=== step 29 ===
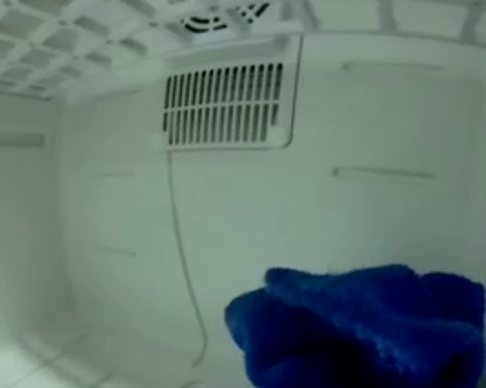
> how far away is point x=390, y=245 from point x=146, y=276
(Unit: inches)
about 7.1 inches
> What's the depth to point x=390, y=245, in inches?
about 5.1 inches
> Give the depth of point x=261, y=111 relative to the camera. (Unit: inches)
about 6.8 inches
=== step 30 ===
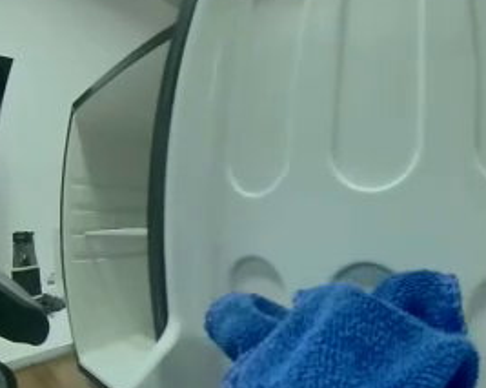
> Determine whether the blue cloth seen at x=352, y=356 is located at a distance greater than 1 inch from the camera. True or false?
true
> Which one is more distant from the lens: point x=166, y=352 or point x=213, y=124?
point x=213, y=124
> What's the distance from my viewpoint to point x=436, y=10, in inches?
about 3.8 inches
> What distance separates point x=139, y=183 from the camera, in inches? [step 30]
about 23.1 inches
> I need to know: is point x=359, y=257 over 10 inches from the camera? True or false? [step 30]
false
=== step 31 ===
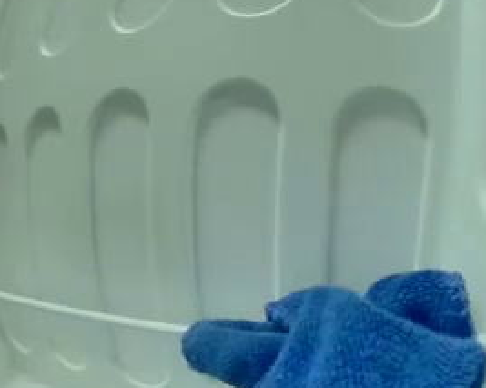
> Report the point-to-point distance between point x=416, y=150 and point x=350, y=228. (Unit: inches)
about 1.6 inches
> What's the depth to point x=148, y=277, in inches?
about 5.3 inches
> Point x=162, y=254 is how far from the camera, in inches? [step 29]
about 8.3 inches
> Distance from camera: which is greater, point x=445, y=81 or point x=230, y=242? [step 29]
point x=230, y=242
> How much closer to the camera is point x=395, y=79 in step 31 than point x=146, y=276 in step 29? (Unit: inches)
5.0 inches
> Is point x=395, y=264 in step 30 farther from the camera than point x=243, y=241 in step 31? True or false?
false
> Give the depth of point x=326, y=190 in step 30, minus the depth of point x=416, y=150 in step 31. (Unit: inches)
1.1 inches
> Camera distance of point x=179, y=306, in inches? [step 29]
about 8.1 inches
